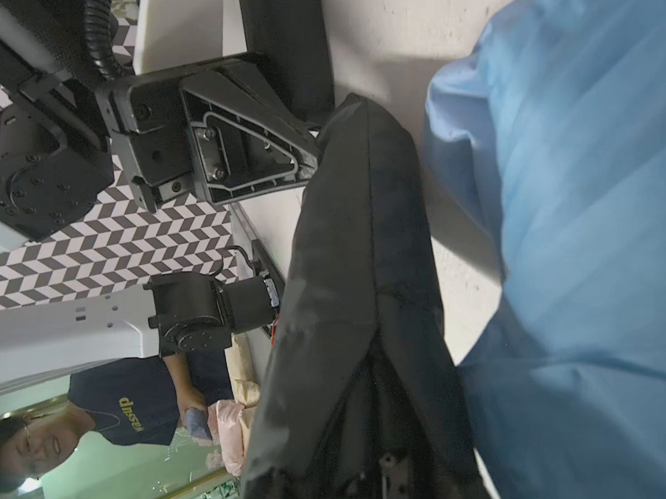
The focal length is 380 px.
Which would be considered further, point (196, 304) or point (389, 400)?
point (196, 304)

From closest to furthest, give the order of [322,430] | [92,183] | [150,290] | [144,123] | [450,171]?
[322,430] → [450,171] → [144,123] → [92,183] → [150,290]

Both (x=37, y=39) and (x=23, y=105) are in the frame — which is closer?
(x=37, y=39)

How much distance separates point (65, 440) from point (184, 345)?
90.8cm

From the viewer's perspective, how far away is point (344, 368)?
0.292 feet

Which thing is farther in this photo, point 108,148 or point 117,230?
point 117,230

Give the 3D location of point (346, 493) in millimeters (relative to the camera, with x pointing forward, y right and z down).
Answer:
(77, 3, 46)

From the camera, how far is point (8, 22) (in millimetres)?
183

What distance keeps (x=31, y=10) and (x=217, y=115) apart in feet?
0.339

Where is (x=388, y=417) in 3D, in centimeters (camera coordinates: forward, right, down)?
(8.5, 1.3, 3.5)

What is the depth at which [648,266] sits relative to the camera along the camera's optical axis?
0.050 meters

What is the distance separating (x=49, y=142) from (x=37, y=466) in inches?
44.33

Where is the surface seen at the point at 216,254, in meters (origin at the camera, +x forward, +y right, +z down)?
(0.759, -0.234, 0.011)

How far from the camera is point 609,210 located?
1.95 inches

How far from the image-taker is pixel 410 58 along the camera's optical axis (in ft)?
0.516

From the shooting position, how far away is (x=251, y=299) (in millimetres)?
439

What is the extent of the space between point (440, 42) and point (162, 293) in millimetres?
365

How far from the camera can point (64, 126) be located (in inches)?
8.94

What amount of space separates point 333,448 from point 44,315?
0.382m

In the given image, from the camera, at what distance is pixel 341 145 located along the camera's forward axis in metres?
0.146

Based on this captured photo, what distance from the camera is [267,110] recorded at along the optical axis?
189 millimetres

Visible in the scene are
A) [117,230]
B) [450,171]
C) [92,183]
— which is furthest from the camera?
[117,230]

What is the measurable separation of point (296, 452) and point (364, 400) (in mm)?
18
